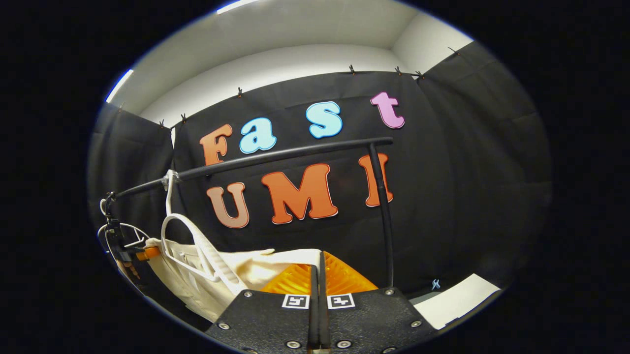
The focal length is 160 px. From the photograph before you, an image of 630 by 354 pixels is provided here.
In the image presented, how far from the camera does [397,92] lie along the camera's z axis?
2.762 ft

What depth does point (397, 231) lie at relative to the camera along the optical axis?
81.5cm

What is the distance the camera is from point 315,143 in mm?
848

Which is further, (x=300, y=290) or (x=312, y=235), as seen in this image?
(x=312, y=235)

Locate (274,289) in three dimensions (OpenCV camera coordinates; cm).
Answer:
(-2.7, 7.8, 7.4)

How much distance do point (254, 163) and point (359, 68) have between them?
119.0cm

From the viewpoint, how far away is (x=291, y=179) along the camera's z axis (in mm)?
837

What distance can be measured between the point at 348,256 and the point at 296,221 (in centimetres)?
39.8

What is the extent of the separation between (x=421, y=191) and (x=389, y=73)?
101.9cm

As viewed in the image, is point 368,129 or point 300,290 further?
point 368,129

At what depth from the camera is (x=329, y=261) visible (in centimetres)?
11.3

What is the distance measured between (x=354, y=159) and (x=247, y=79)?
43.31 inches

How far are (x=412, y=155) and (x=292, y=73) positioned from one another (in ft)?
3.45

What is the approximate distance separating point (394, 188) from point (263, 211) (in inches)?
30.33

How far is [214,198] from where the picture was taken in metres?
0.90

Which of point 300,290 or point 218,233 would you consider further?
point 218,233

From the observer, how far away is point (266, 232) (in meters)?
0.86

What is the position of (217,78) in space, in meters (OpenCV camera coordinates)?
(-0.942, -1.092, 0.941)

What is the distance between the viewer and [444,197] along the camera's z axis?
807mm

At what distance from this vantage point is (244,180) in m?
0.86

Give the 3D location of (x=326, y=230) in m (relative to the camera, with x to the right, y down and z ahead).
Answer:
(0.053, 0.316, 0.833)
